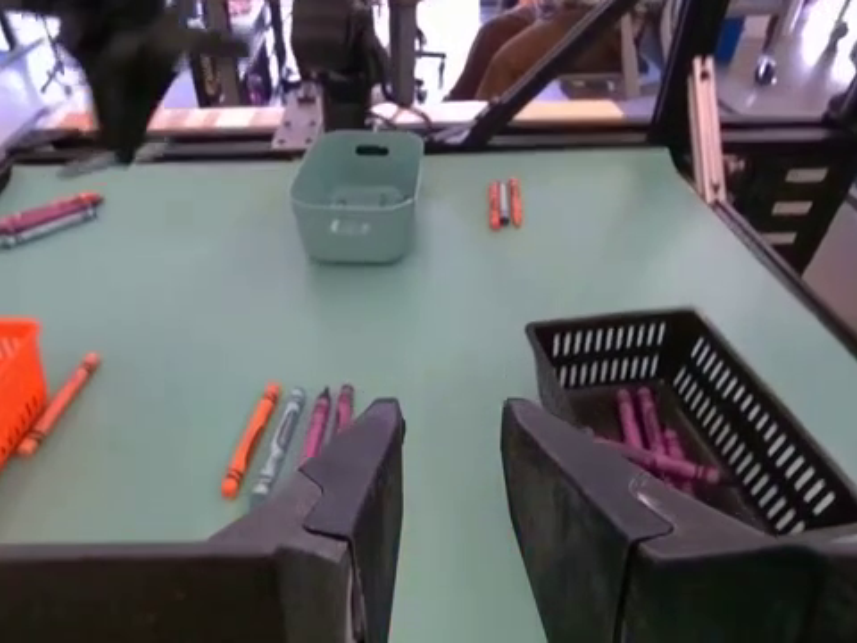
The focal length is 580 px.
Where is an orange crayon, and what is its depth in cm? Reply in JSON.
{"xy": [90, 365], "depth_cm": 38.4}
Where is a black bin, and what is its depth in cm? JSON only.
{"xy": [656, 349], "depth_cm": 36.8}
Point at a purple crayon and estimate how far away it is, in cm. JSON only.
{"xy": [632, 436], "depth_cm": 33.6}
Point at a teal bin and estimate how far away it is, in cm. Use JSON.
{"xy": [354, 186], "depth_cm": 58.3}
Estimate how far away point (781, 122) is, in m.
0.674
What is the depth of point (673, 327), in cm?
36.1
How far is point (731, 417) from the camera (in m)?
0.324
